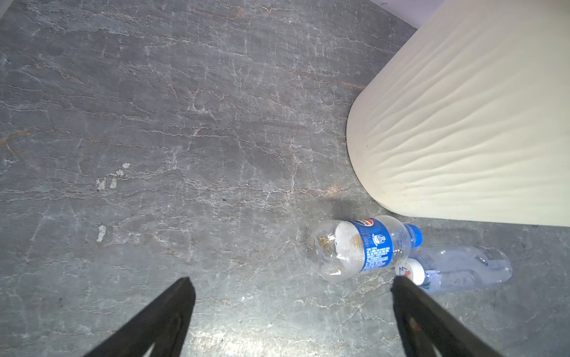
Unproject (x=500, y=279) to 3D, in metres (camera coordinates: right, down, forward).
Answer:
(0.304, 0.139, 0.287)

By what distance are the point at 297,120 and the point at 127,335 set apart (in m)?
0.271

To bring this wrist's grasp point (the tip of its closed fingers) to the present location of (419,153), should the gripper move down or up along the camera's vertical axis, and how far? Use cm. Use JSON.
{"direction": "up", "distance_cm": 7.2}

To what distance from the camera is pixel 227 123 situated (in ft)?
0.865

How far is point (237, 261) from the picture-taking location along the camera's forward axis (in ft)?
0.781

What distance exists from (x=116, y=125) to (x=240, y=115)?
139 mm

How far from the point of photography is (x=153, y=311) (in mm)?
72

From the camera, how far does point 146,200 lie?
0.728 ft

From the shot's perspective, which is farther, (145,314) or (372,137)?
(372,137)

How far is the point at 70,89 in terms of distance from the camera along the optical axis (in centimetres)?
22.0

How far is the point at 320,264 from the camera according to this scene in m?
0.224

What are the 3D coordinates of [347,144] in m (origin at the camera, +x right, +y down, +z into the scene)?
(0.090, -0.045, 0.307)

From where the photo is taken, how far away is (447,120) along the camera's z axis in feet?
0.540

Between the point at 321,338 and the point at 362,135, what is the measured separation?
249mm

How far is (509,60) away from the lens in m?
0.122

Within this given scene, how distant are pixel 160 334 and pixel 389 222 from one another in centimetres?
25.2

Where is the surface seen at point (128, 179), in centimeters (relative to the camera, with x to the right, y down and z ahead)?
(-17.6, 0.4, 22.0)

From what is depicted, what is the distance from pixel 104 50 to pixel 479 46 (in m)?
0.366

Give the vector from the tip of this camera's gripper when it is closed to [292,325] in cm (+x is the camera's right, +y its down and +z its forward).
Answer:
(0.6, 11.8, 14.9)

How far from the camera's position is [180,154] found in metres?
0.240

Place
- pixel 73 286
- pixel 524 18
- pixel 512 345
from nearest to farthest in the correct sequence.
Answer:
1. pixel 524 18
2. pixel 73 286
3. pixel 512 345

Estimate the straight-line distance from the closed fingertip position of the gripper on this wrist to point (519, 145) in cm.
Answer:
17.2

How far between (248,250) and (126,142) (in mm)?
181

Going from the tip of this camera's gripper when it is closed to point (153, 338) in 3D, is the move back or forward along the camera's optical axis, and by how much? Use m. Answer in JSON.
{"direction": "back", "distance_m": 0.024}

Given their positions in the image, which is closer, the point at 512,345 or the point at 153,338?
the point at 153,338

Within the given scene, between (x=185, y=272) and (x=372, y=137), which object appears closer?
(x=185, y=272)

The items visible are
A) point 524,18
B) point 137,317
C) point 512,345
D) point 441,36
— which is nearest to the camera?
point 137,317
